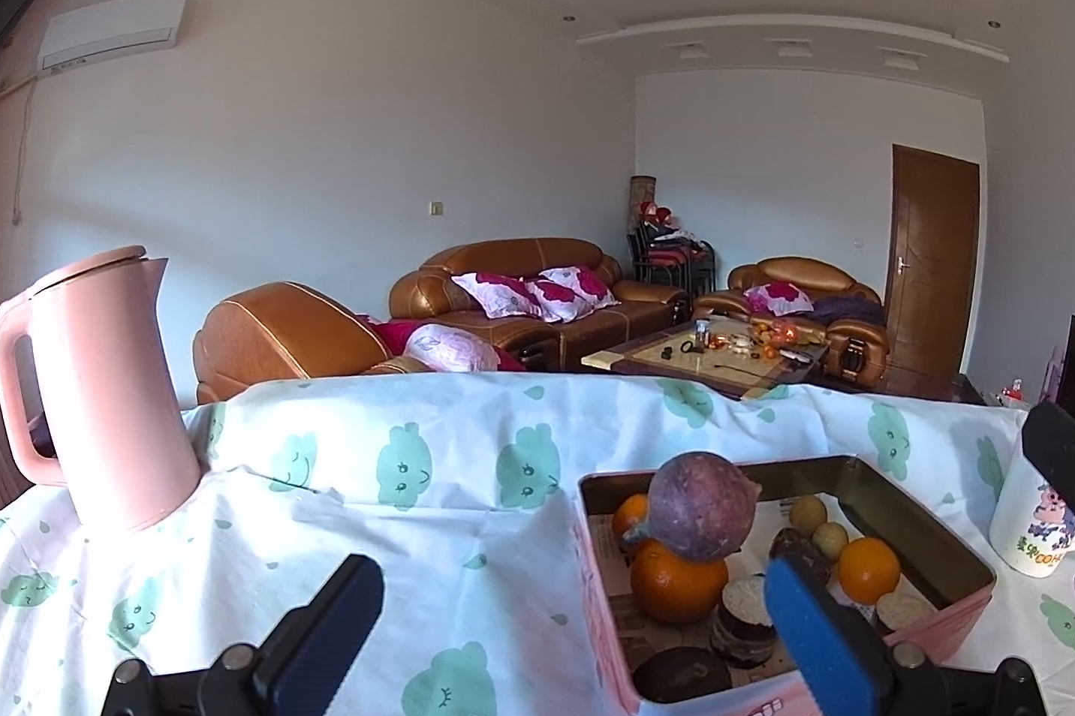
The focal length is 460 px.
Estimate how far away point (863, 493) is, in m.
0.27
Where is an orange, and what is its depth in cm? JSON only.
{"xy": [867, 569], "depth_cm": 19.6}
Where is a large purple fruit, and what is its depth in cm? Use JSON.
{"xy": [700, 497], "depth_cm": 17.4}
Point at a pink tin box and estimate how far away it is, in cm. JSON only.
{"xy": [766, 704], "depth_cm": 12.7}
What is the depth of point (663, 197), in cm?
421.6
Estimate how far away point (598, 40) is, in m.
2.96
